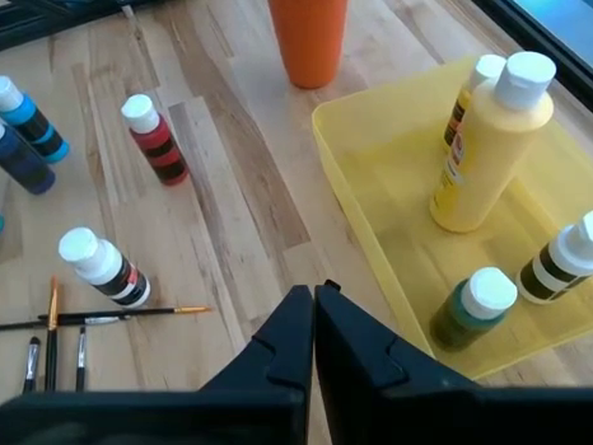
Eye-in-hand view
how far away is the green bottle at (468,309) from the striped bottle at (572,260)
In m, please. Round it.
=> approx. 0.09 meters
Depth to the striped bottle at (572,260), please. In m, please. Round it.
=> approx. 0.27 meters
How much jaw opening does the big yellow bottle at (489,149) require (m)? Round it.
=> approx. 0.05 meters
